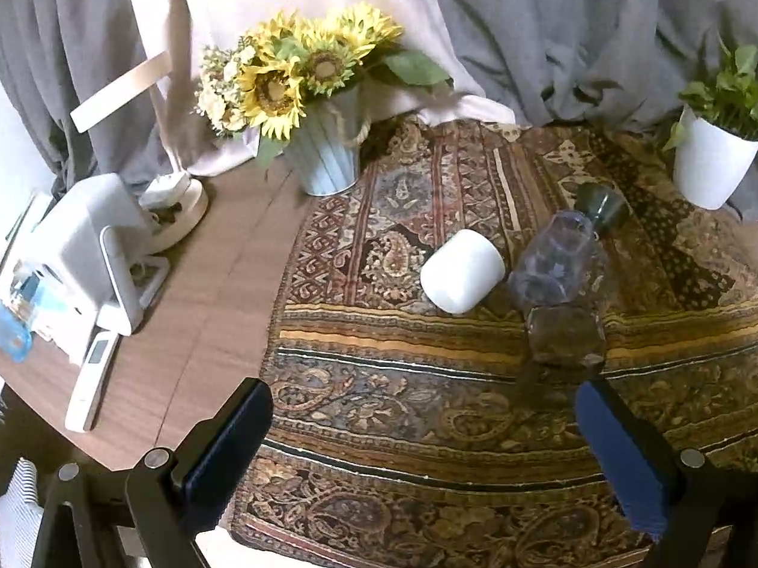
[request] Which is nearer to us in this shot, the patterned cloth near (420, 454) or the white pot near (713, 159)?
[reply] The patterned cloth, by the look of it.
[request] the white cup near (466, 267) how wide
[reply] 8.2 centimeters or so.
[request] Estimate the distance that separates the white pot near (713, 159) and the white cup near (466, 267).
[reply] 42.1 centimeters or so.
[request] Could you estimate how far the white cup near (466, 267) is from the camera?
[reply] Approximately 35.0 centimeters.
